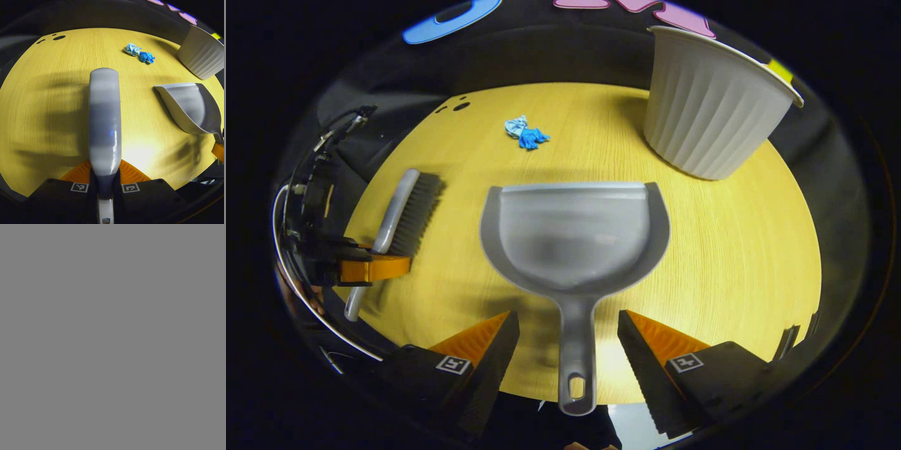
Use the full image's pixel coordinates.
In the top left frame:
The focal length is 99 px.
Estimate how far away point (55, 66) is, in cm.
20.5
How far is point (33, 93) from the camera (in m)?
0.182
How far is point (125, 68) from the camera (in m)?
0.218
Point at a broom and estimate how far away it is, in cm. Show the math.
Location: (105, 121)
Endpoints: (88, 145), (121, 145)
Span in pixels = 121 - 88 = 33 px
Physical span ≈ 3.8 cm
Distance from the camera = focal length * physical span / span in pixels = 99 * 3.8 / 33 = 11.4 cm
